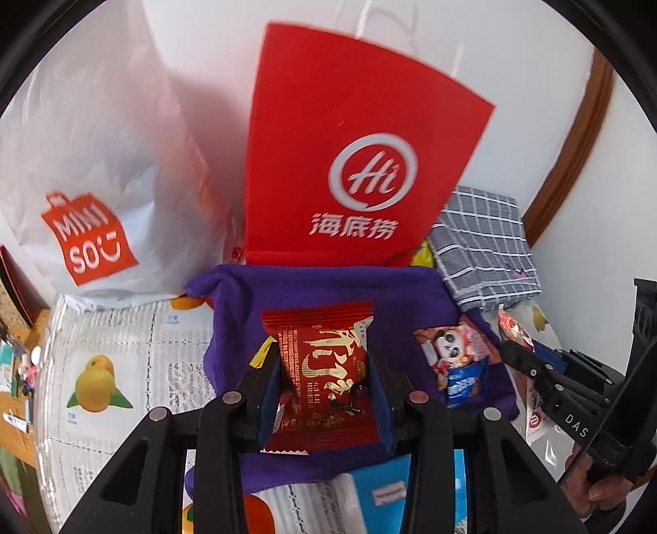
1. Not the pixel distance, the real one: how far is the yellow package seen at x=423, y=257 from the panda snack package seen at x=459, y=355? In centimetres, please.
15.5 centimetres
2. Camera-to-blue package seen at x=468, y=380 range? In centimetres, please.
22.8 centimetres
